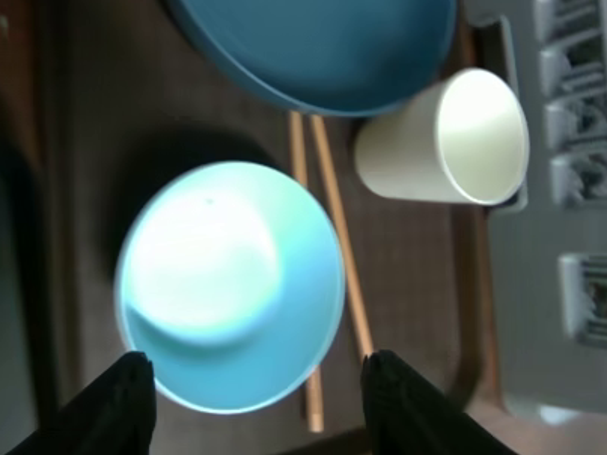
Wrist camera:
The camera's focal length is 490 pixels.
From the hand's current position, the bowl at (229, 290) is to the left.
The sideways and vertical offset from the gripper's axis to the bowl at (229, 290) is 1 cm to the left and 10 cm down.
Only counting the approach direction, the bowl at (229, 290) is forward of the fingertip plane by 16 cm.
